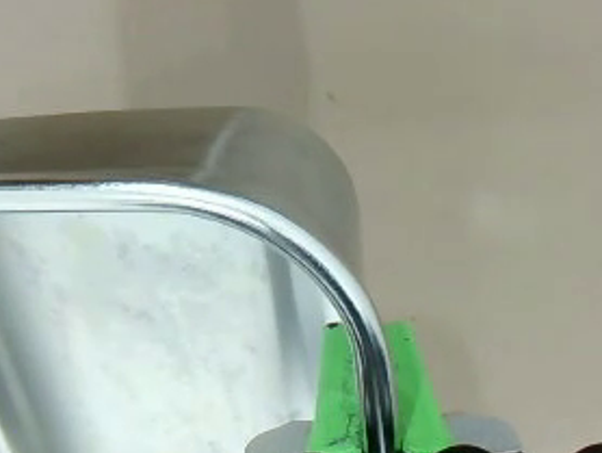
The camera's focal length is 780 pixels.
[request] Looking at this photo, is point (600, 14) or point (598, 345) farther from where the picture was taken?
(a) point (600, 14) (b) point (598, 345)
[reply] b
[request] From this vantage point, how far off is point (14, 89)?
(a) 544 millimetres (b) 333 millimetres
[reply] b
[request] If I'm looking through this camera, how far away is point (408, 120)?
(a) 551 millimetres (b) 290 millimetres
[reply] b
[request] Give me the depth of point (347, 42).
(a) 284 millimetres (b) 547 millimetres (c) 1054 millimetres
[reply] a
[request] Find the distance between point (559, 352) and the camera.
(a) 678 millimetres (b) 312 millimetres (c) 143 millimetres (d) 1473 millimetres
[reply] b
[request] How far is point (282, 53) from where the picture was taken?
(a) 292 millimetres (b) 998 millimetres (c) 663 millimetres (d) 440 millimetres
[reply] a
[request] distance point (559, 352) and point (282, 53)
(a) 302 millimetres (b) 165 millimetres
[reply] b
